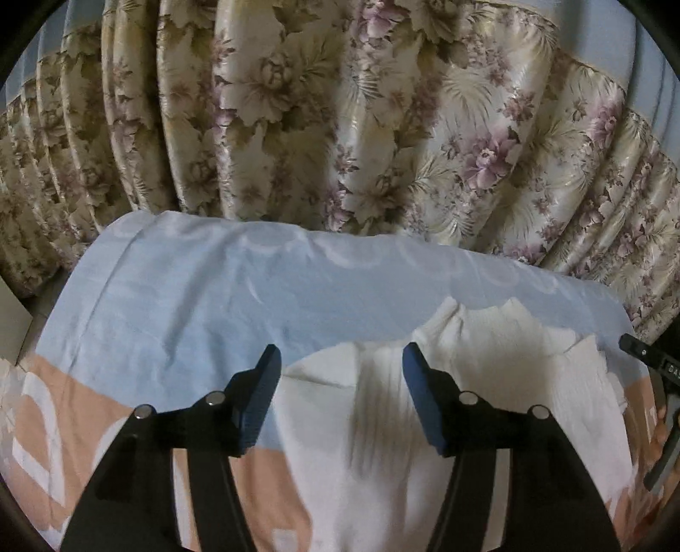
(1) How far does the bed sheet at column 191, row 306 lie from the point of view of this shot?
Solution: 21.7 cm
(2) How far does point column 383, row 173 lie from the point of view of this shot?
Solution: 46.8 cm
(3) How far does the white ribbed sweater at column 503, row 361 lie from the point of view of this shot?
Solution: 22.0 cm
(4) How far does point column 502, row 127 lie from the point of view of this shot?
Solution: 29.3 cm
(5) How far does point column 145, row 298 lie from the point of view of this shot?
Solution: 20.9 cm
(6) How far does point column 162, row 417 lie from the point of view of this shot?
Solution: 6.5 cm
